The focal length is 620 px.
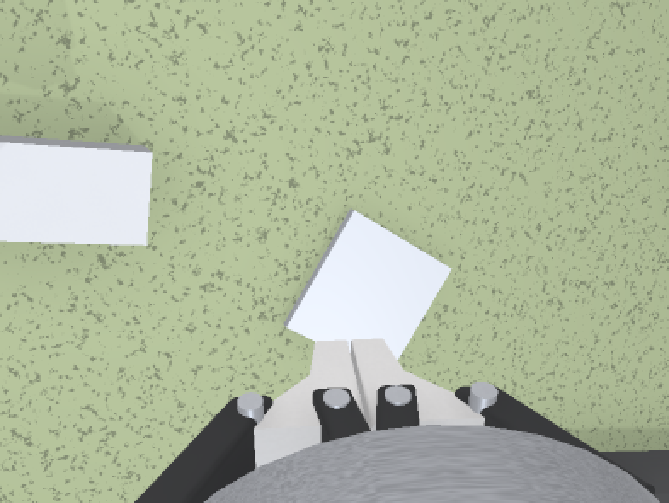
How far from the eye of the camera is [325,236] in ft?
0.81

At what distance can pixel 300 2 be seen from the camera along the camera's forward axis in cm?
21.9

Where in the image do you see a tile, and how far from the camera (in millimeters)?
(368,287), 255 millimeters

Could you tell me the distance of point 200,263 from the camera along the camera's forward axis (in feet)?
0.75

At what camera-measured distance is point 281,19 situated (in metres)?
0.22

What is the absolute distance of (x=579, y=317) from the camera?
307 millimetres

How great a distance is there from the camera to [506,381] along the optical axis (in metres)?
0.30

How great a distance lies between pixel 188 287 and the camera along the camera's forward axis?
0.752 feet

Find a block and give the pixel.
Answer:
[21, 190]

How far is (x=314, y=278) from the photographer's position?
245 mm
